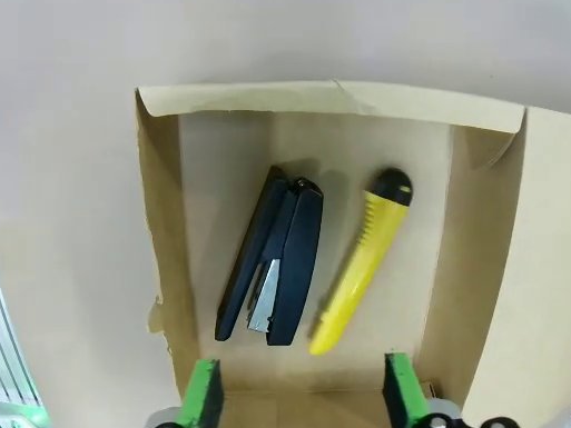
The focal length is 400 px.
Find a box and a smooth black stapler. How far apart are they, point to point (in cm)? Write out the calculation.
Box: at (505, 277), depth ~ 19.6 cm
Smooth black stapler: at (281, 238), depth ~ 24.5 cm
Gap across the image ~ 12.4 cm
Depth gap = 24.5 - 19.6 = 4.9 cm
Total distance = sqrt(gap across the image**2 + depth gap**2) = sqrt(12.4**2 + 4.9**2) = 13.3 cm
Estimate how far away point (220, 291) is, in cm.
28.8
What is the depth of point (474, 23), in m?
0.218
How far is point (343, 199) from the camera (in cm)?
26.4
